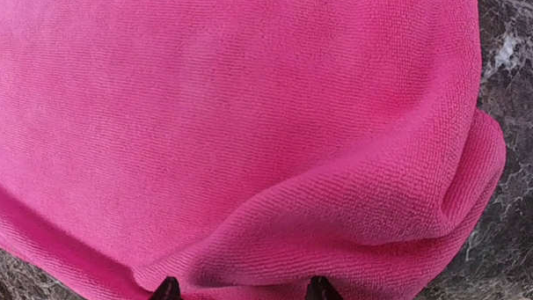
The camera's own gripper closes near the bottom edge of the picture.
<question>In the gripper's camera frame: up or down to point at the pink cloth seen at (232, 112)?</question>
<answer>up</answer>
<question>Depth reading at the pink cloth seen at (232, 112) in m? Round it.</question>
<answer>0.11</answer>
